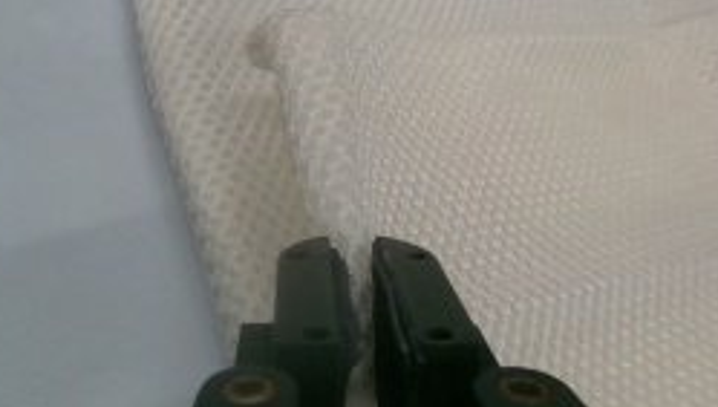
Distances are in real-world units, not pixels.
distance from pixel 223,313 to pixel 485,44 is roughly 12.3 centimeters
The estimated depth of pixel 595,119 from the camera is 20.5 centimeters.
The distance between the camera and pixel 485,44 comes out to 20.4 centimeters.
Of pixel 321,36 and pixel 223,313, nearest the camera position is pixel 223,313.
Looking at pixel 520,241 and pixel 312,90, what sits nearer the lens is pixel 312,90.
Pixel 281,246 is at a depth of 13.5 centimeters.
